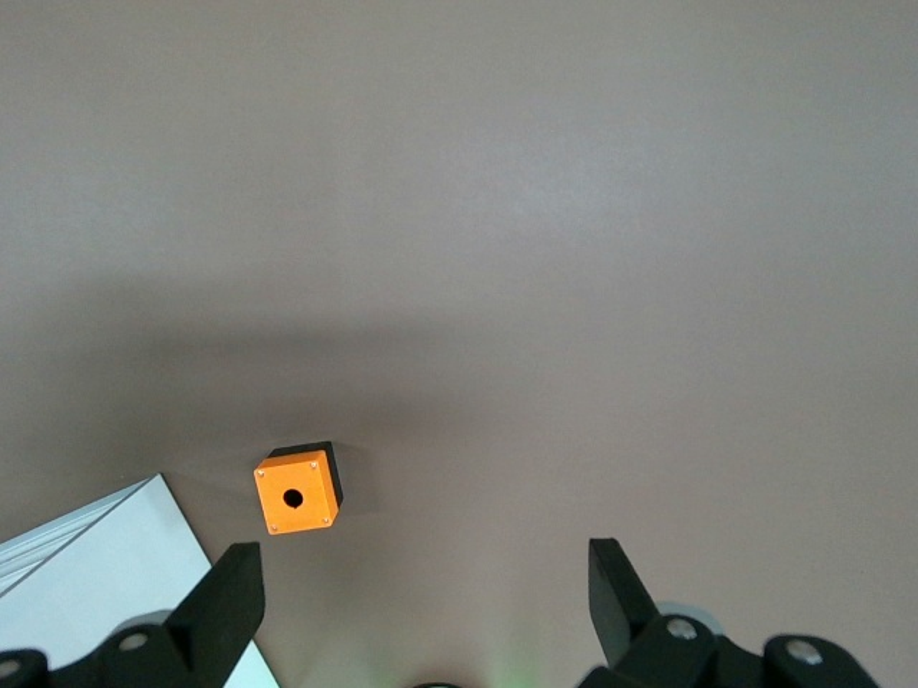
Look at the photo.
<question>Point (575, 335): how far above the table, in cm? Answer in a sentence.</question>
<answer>Relative to the table, the height of point (575, 335) is 0.0 centimeters.</answer>
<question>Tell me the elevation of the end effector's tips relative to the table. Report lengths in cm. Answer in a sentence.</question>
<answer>The fingertips are 47.1 centimeters off the table.</answer>
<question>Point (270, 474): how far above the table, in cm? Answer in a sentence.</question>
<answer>Relative to the table, the height of point (270, 474) is 6.2 centimeters.</answer>
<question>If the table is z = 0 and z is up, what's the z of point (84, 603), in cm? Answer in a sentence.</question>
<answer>Point (84, 603) is 18.9 centimeters above the table.</answer>
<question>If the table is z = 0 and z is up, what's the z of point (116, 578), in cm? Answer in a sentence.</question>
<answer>Relative to the table, the height of point (116, 578) is 14.5 centimeters.</answer>
